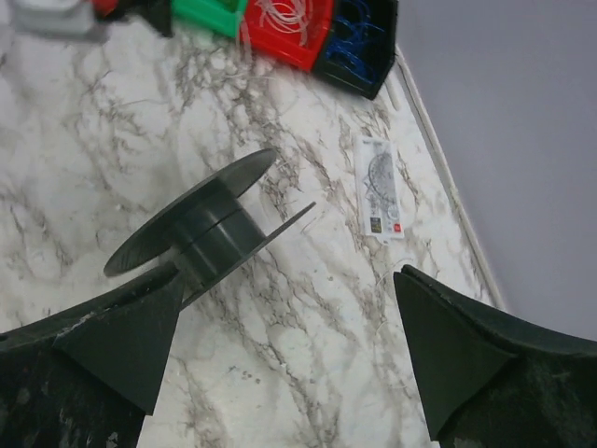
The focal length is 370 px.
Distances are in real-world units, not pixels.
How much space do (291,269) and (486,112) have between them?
423mm

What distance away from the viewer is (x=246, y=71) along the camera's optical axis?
558 millimetres

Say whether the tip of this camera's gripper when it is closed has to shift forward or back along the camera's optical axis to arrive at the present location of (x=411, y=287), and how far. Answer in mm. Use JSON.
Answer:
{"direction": "back", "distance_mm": 23}

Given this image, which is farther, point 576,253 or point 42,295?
point 576,253

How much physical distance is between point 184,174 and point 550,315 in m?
0.613

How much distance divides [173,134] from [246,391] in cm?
33.9

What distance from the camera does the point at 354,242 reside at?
1.820 ft

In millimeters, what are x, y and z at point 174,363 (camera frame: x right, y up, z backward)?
(-143, -155, -412)

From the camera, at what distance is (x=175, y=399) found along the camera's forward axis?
40.2 cm

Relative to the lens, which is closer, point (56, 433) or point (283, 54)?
point (56, 433)

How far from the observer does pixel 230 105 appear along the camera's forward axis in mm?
531

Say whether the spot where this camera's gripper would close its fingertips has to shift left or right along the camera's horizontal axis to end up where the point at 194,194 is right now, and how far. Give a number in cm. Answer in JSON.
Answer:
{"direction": "left", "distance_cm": 7.7}

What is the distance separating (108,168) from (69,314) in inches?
15.51

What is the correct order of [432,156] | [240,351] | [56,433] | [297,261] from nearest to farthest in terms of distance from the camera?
[56,433], [240,351], [297,261], [432,156]

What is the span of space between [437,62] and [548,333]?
27.60 inches

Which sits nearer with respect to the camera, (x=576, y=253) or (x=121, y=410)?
(x=121, y=410)

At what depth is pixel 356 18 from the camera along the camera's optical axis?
0.649 meters

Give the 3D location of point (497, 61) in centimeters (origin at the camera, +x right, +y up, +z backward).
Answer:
(31.1, 26.2, -57.2)

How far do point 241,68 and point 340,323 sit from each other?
406 millimetres

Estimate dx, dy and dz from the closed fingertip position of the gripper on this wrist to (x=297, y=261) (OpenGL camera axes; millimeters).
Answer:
(0, -29, -359)

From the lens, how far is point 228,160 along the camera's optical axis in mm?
506

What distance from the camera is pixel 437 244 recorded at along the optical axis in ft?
2.045

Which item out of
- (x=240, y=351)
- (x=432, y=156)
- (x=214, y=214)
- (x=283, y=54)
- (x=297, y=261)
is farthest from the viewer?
(x=432, y=156)

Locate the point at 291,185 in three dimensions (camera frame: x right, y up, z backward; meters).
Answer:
(-0.014, 0.060, -0.536)

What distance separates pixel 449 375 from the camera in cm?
9.6

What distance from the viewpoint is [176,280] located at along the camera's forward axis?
0.145m

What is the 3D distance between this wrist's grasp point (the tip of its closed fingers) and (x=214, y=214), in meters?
0.199
